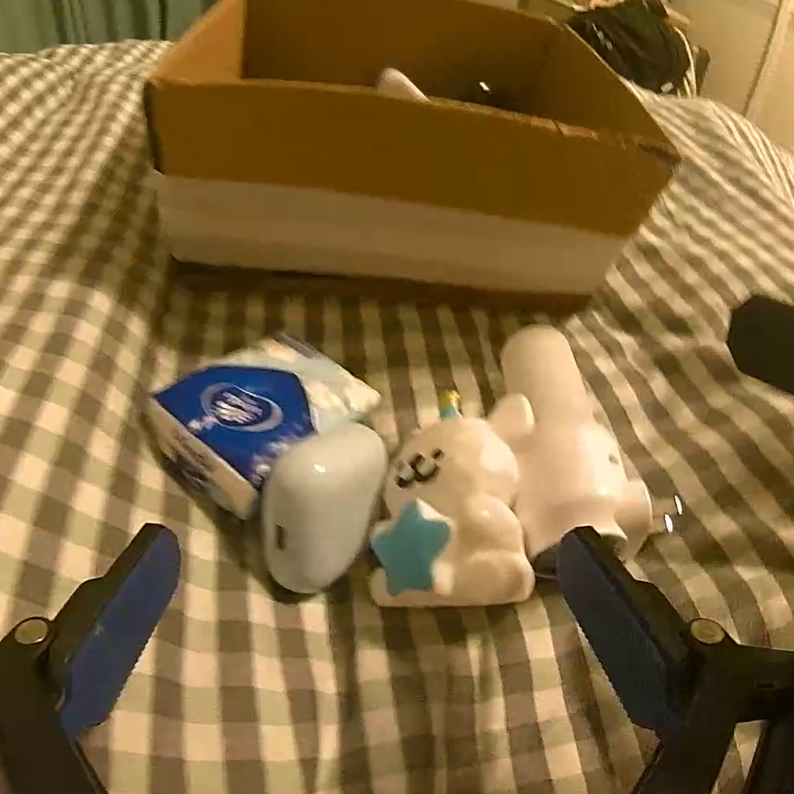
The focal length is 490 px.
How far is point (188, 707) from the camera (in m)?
0.093
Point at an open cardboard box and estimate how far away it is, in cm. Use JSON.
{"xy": [402, 153], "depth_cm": 15.7}
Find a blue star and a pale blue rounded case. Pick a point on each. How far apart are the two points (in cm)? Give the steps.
Blue star: at (411, 549), depth ≈ 12.7 cm
Pale blue rounded case: at (315, 509), depth ≈ 12.9 cm
Offset in the image plane ≈ 2.8 cm
Depth offset = 12.9 − 12.7 = 0.2 cm
Total distance = √(offset in the image plane² + depth offset²) = √(2.8² + 0.2²) = 2.8 cm
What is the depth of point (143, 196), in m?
0.230
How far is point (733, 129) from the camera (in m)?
0.323
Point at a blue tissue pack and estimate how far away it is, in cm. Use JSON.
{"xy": [244, 414], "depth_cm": 15.1}
